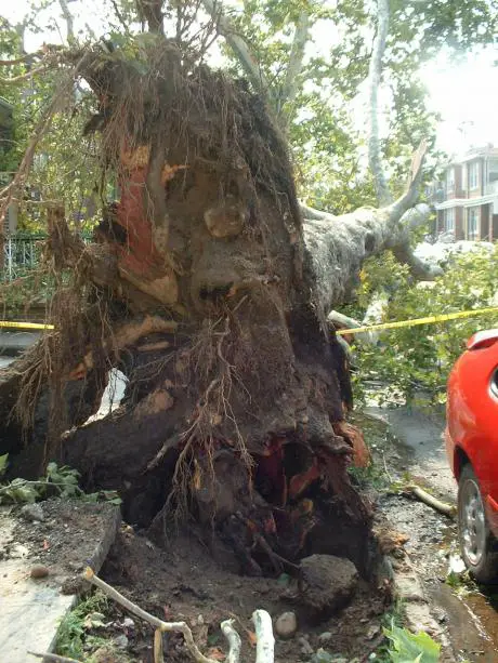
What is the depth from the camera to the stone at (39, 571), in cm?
312.1
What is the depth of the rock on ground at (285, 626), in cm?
361.7
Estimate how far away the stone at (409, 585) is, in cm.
397.0
